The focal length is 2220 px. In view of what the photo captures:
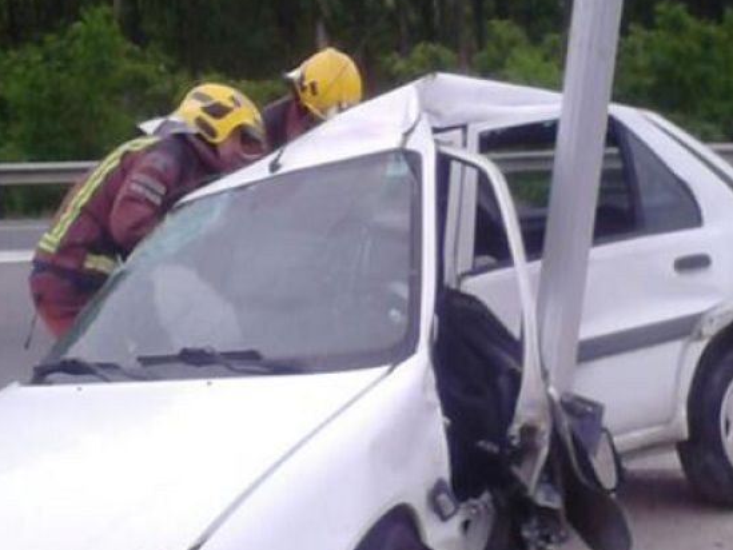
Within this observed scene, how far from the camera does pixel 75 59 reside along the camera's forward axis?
28.5m

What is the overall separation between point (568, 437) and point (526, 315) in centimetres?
41

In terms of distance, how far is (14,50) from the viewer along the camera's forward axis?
35669 mm

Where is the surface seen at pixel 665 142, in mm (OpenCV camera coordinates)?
(1097, -487, 8143)

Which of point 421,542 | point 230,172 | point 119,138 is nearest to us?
point 421,542

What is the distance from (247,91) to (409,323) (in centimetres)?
2610

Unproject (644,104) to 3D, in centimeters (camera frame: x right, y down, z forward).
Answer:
(362, -222, 2895)

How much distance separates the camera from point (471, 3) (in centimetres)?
3773

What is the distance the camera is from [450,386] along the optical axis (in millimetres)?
6370

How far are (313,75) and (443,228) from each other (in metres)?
1.51

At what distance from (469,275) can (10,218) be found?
1630cm

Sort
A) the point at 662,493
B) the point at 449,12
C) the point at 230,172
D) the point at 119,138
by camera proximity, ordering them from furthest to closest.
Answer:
the point at 449,12 > the point at 119,138 > the point at 662,493 > the point at 230,172

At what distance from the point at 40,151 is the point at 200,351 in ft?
73.2

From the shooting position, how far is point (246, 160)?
7.44 m

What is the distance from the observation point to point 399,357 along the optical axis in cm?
566

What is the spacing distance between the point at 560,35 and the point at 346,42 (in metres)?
7.42

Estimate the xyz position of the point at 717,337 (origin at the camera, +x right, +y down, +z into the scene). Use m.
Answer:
(1.25, 0.22, 7.89)

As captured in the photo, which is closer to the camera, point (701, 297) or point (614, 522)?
point (614, 522)

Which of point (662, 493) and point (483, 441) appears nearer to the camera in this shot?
point (483, 441)

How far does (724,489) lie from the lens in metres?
7.92

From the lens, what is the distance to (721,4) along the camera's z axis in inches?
1403

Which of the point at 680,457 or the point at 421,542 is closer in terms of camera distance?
the point at 421,542

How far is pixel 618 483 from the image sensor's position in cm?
700
